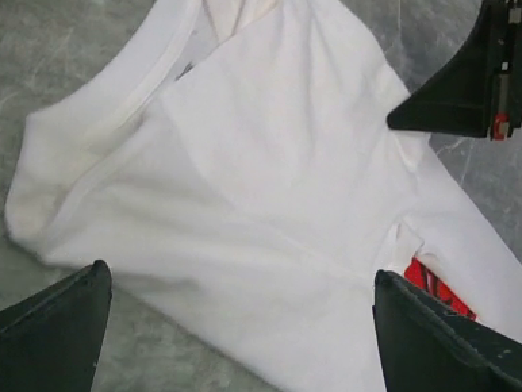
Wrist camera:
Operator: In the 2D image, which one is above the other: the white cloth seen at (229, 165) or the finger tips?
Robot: The white cloth seen at (229, 165)
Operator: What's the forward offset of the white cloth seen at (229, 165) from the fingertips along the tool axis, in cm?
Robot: 16.2 centimetres
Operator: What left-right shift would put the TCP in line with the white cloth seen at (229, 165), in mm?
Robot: Left by 17 millimetres
